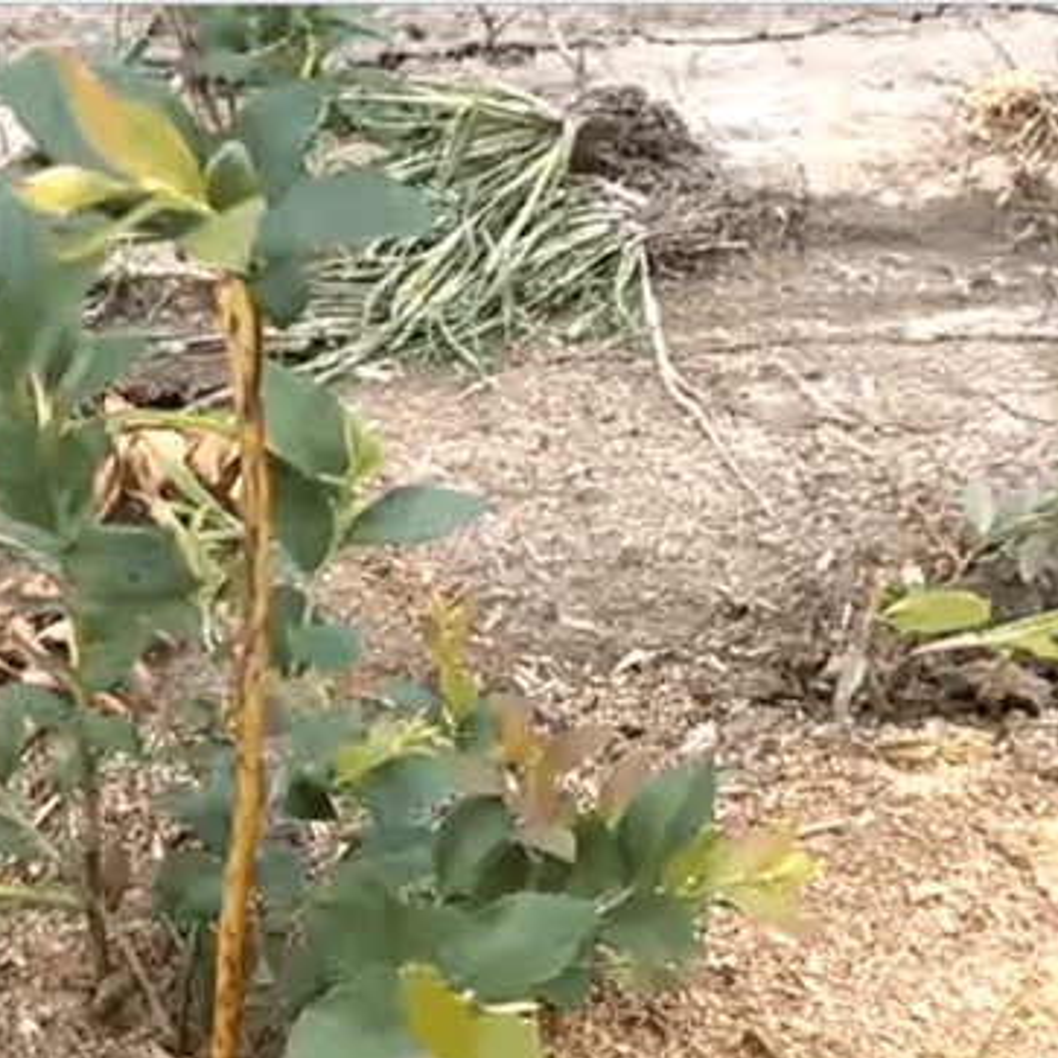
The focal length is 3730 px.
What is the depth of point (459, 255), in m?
1.68
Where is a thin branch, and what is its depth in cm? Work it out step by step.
Location: (692, 397)
Endpoints: (642, 269), (773, 523)
Span in pixels = sqrt((773 - 642)^2 + (523 - 269)^2) = 286 px
True span ≈ 12.3 cm
Distance from the camera = focal length * true span / span in pixels = 3730 * 12.3 / 286 = 160.4 cm
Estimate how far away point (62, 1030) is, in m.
1.23
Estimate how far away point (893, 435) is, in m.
1.57
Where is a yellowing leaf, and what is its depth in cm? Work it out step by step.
Location: (132, 138)
Endpoints: (48, 53), (208, 211)
Span in pixels = sqrt((208 - 48)^2 + (211 - 53)^2) = 225 px
True span ≈ 5.4 cm
Distance from the camera = focal length * true span / span in pixels = 3730 * 5.4 / 225 = 89.5 cm
